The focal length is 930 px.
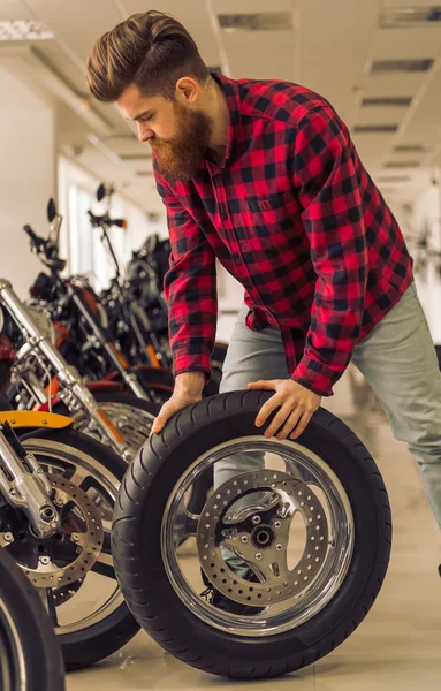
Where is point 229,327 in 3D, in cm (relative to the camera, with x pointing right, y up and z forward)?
(21, 40, 2108)

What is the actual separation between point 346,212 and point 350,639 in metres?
1.15

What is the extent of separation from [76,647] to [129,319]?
2.74 meters

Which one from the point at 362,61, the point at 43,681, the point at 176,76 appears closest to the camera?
the point at 43,681

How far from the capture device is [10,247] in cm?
1045

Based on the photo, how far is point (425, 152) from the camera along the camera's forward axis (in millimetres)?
16312

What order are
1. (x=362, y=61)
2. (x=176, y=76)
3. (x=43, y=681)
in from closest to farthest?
(x=43, y=681)
(x=176, y=76)
(x=362, y=61)

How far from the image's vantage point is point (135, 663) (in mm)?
2281

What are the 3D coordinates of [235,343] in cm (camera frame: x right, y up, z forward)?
(4, 0, 245)

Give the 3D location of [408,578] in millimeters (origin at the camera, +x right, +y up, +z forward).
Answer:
(617, -766, 3061)

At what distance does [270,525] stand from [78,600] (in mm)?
549

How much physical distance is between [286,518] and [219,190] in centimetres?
77

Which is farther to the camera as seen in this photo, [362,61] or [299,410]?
[362,61]

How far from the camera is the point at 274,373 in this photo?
242 cm

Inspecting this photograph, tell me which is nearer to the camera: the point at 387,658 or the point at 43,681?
the point at 43,681

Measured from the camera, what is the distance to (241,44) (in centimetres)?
937

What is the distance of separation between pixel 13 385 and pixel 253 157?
4.99 ft

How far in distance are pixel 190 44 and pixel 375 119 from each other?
37.9 feet

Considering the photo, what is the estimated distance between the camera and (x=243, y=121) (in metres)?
2.09

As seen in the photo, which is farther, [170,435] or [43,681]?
[170,435]

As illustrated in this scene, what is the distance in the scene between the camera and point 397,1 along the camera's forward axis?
811 cm

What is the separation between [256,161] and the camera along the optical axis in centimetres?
207

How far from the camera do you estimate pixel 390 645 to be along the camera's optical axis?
240 cm
